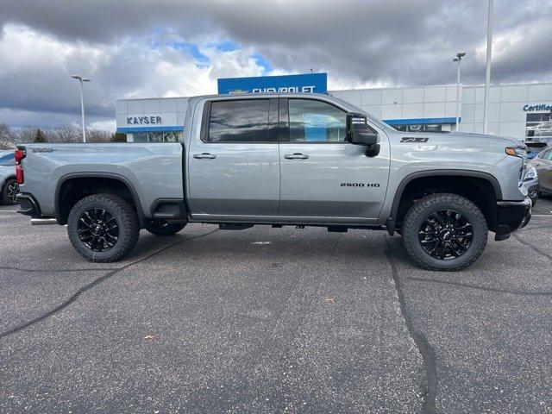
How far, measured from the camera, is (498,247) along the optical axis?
568 cm

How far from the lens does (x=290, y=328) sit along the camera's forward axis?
3.13 m

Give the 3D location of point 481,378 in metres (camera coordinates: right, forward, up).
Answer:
(1.30, 2.44, -1.09)

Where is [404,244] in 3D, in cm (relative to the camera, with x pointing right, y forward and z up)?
(149, 447, -44)

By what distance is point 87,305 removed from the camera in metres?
3.61

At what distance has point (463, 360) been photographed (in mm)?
2643

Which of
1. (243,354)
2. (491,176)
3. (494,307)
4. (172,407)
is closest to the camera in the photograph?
(172,407)

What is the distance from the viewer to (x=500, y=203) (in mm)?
4172

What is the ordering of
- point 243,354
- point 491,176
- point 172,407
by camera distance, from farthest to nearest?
point 491,176 > point 243,354 > point 172,407

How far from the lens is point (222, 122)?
4711mm

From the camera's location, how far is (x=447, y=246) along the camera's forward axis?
14.5ft

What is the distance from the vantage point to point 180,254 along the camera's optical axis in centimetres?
541

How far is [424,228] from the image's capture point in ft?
14.4

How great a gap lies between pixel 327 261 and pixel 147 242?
2.95m

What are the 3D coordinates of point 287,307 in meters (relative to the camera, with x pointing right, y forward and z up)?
(0.11, 3.53, -0.92)

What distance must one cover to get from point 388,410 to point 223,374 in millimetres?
1034

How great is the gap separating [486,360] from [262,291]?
6.72 feet

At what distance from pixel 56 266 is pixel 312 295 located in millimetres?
3304

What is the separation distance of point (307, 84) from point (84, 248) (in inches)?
732

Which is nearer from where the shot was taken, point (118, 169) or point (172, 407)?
point (172, 407)

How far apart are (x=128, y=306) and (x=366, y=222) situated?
2.70 meters

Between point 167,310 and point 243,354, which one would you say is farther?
point 167,310

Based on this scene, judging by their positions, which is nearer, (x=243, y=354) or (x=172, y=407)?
(x=172, y=407)
